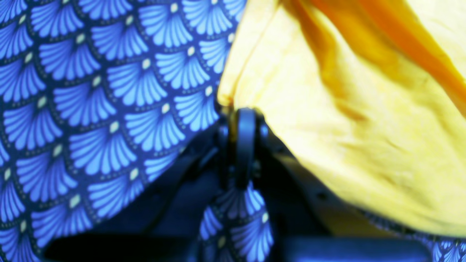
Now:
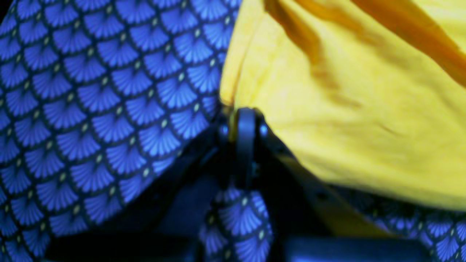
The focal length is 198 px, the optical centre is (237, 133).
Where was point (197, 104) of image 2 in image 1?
[137, 165]
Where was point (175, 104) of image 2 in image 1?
[100, 165]
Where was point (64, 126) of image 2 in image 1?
out of view
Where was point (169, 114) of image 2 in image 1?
[87, 181]
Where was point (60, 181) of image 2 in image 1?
out of view
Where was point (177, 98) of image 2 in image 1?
[105, 154]
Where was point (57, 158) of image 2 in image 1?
out of view
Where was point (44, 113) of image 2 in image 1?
out of view
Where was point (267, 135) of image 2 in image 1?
on the gripper
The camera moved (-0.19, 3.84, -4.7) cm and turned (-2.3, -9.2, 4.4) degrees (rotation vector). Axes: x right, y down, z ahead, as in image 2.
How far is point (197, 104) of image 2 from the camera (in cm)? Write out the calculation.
Match in image 1: (137, 165)
Lens distortion: small
Without the rotation = (137, 165) rotated by (2.3, 9.2, -4.4) degrees = (177, 161)
Parallax in y = 161 − 104 = 57 px
Pixels from centre = 161 − 133 = 28 px
Depth = (focal length × move down − pixels from centre × move ahead) / parallax = (198 × 3.84 − 28 × (-4.7)) / 57 = (760.32 − (-131.6)) / 57 = 891.92 / 57 = 15.6 cm
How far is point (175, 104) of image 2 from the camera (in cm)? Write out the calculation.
Match in image 1: (100, 165)
Lens distortion: small
Without the rotation = (100, 165) rotated by (2.3, 9.2, -4.4) degrees = (145, 163)
Parallax in y = 163 − 104 = 59 px
Pixels from centre = 163 − 133 = 30 px
Depth = (focal length × move down − pixels from centre × move ahead) / parallax = (198 × 3.84 − 30 × (-4.7)) / 59 = (760.32 − (-141)) / 59 = 901.32 / 59 = 15.3 cm
